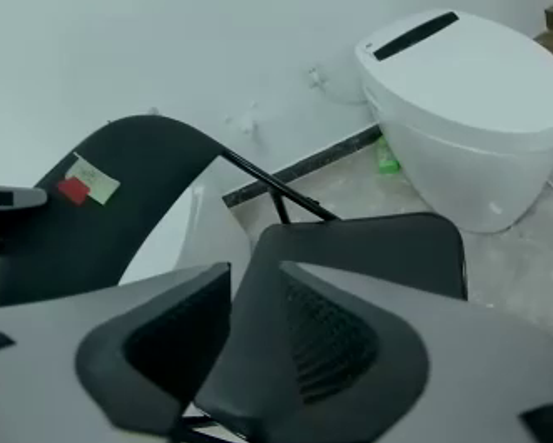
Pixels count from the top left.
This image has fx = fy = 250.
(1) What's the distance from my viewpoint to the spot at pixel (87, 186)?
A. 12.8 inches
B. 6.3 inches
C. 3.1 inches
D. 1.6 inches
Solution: A. 12.8 inches
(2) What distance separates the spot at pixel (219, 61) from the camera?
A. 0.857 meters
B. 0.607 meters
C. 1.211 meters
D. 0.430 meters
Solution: A. 0.857 meters
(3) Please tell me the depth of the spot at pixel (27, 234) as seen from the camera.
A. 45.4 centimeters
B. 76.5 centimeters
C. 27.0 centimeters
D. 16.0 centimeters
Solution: C. 27.0 centimeters
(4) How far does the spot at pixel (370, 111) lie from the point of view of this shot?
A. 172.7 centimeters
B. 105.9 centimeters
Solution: B. 105.9 centimeters
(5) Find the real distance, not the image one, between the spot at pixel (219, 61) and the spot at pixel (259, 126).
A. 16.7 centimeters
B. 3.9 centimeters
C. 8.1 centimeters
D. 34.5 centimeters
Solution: D. 34.5 centimeters
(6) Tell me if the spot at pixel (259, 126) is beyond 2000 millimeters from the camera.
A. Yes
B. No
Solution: B. No
